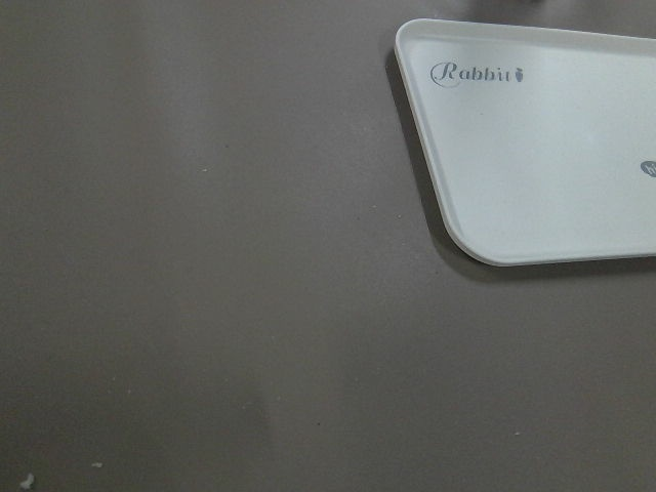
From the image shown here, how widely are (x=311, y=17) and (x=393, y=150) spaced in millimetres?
137

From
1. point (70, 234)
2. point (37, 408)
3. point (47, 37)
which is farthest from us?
point (47, 37)

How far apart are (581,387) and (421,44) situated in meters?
0.28

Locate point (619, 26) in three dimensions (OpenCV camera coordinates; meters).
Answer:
(0.287, -0.220, 0.467)

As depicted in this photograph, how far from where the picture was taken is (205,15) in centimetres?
35.7

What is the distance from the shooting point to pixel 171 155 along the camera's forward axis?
0.30 metres

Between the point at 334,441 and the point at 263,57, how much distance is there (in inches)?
10.47

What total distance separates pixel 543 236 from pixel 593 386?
0.329 ft

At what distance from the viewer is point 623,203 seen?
0.35 m

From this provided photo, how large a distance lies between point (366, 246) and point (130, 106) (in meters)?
0.18

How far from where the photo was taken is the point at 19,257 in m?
0.25

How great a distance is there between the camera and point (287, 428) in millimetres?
237

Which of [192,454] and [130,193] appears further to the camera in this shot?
[130,193]

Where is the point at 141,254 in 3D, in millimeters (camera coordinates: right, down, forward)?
(-103, 3, 263)

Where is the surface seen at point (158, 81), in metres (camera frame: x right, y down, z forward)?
(-0.114, -0.112, 0.320)

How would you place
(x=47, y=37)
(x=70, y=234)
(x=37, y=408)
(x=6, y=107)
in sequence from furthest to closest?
(x=47, y=37), (x=6, y=107), (x=70, y=234), (x=37, y=408)

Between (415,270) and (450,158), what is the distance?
96 millimetres

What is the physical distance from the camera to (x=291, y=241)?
0.937 ft

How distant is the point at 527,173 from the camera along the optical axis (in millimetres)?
348

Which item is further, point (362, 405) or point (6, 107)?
point (6, 107)

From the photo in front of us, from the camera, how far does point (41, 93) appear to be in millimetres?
297

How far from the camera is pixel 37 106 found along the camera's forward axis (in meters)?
0.29

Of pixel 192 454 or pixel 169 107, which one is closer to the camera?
pixel 192 454
